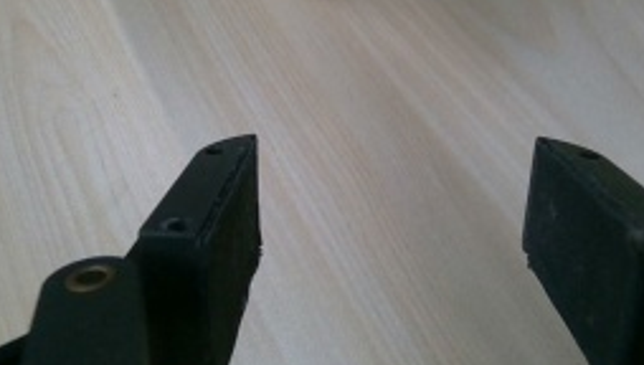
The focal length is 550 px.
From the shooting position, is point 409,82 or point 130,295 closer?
point 130,295

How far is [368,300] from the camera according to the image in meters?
0.18

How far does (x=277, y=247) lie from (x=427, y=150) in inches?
2.39

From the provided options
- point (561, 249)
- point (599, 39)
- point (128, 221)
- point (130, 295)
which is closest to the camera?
point (130, 295)

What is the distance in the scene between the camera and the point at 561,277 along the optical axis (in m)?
0.09

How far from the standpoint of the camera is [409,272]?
18.1cm

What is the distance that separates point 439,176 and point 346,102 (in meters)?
0.04

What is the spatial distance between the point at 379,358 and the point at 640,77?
126 mm

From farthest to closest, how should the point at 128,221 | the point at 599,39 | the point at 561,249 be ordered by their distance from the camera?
the point at 128,221
the point at 599,39
the point at 561,249

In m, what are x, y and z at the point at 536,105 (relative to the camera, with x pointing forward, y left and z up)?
(0.182, -0.073, 0.026)

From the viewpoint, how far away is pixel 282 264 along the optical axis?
19.1cm

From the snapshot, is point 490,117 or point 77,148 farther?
point 77,148

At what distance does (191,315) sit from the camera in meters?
0.07

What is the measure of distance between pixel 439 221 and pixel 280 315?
6.1 cm

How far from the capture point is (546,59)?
0.18 meters

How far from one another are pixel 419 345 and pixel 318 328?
3.3 cm

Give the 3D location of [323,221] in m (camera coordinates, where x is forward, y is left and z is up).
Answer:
(0.190, -0.001, -0.013)

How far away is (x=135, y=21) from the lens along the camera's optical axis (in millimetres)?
225

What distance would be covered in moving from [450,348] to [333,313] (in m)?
0.04

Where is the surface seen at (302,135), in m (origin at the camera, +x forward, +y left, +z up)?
(0.199, 0.007, 0.017)

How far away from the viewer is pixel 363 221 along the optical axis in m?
0.19

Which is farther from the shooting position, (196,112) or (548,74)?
(196,112)

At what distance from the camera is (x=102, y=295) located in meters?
0.07
